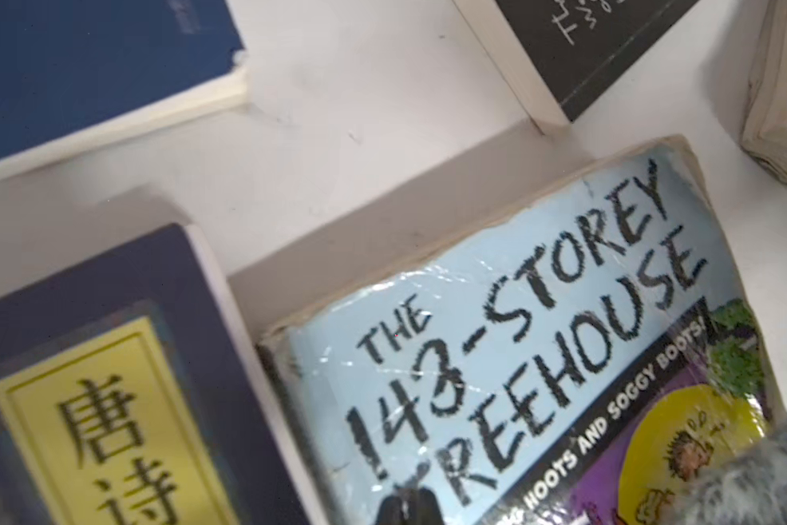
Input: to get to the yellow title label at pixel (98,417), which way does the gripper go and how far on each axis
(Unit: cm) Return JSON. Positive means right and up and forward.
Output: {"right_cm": -5.8, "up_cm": 1.0, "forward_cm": 1.2}
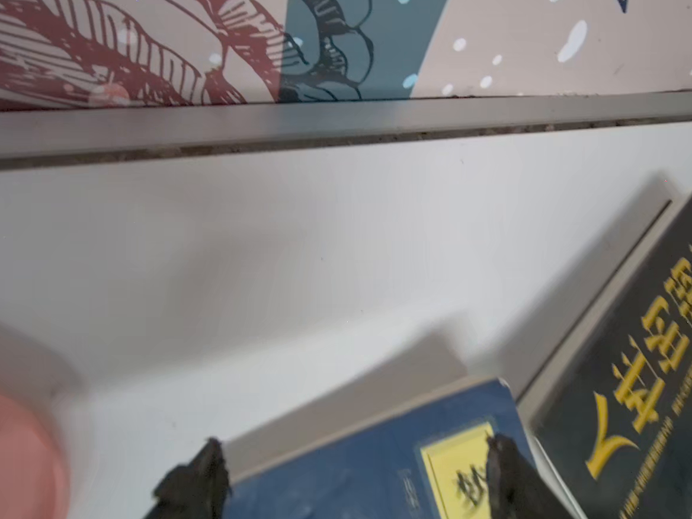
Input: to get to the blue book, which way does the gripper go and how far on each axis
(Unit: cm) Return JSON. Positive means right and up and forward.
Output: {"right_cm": 0.6, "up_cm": -6.4, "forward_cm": 2.3}
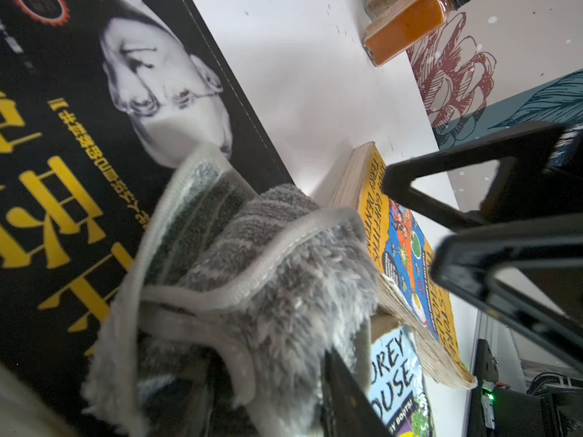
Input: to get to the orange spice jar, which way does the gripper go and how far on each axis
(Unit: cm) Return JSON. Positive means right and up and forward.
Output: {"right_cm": 16.8, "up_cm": 15.0, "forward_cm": 29.0}
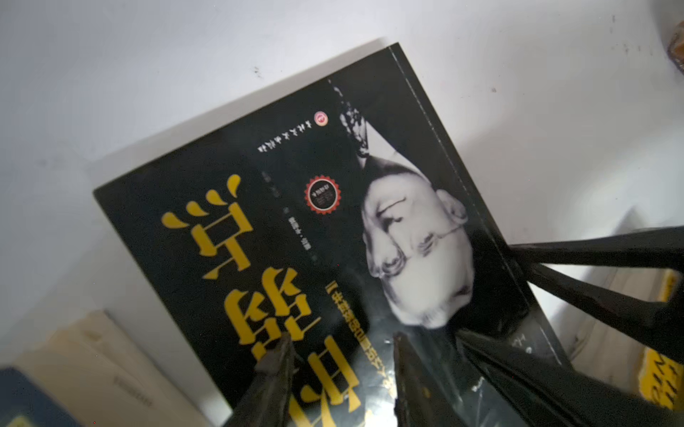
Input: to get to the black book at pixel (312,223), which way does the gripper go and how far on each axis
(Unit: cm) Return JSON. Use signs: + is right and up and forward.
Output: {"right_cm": -1.3, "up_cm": 3.5, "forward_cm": 2.9}
